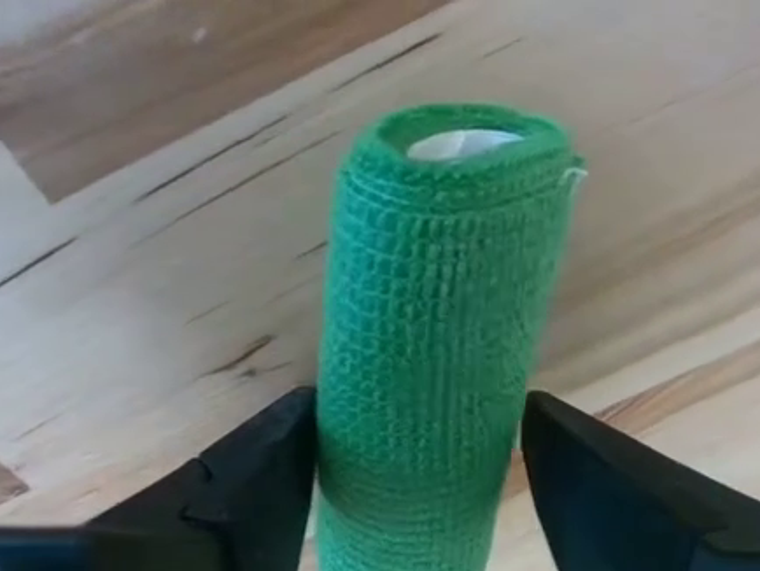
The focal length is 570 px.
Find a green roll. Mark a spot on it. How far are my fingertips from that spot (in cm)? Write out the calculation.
Where the fingertips would meet: at (428, 419), depth ~ 11.0 cm
Green roll: at (435, 316), depth ~ 8.1 cm
Forward = object depth - fingertip depth = 8.1 - 11.0 = -2.9 cm
Right of the fingertips ~ -0.2 cm
Down from the fingertips ~ -2.0 cm
Total distance = sqrt(forward**2 + right**2 + down**2) = sqrt((-2.9)**2 + (-0.2)**2 + (-2.0)**2) = 3.5 cm
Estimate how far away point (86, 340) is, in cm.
9.5
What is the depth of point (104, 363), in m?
0.098
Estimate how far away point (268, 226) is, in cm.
9.0
